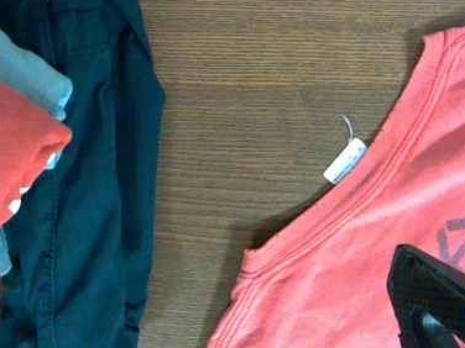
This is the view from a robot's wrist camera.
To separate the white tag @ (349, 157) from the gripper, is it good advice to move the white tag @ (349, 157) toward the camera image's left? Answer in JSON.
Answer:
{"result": "no"}
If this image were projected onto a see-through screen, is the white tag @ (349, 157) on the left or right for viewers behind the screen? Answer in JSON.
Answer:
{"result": "left"}
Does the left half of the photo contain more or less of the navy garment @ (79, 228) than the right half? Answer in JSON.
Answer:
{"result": "more"}
